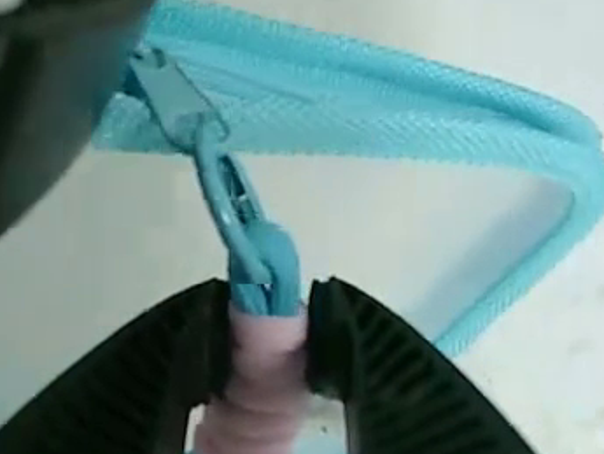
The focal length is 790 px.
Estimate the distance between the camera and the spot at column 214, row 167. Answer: 13.0cm
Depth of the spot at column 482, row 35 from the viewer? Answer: 31.2cm
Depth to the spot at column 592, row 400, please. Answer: 29.6cm
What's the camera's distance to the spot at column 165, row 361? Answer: 11.4cm
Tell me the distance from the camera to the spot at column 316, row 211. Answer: 30.2cm
